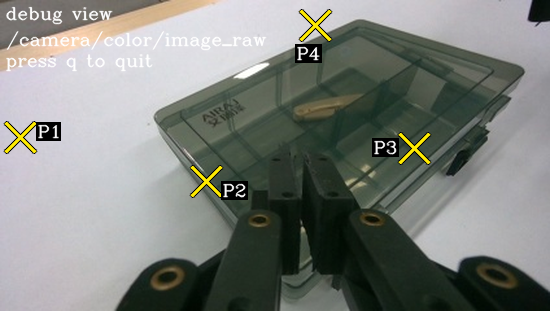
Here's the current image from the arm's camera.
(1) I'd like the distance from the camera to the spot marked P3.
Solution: approximately 219 mm
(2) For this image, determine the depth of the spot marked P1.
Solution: approximately 228 mm
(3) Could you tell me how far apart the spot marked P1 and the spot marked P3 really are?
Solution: approximately 318 mm
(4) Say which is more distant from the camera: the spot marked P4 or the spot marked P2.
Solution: the spot marked P4
